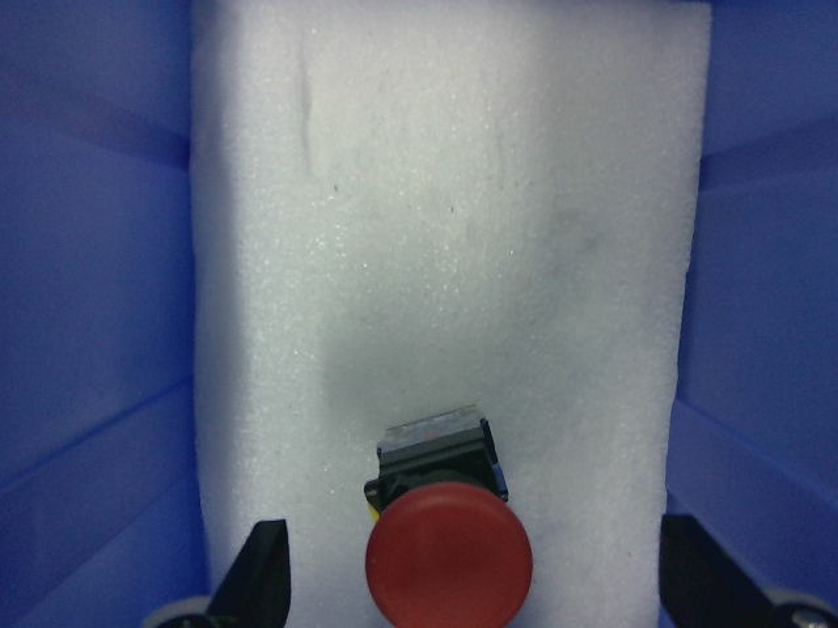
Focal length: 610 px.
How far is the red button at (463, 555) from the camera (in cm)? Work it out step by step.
Physical size ≈ 3.7 cm
Opposite edges: (367, 555), (530, 555)
Size in pixels = 530 - 367 = 163 px
Depth = focal length * physical size / size in pixels = 610 * 3.7 / 163 = 13.8 cm
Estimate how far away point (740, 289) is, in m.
0.18
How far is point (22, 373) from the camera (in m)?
0.13
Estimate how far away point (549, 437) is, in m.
0.21
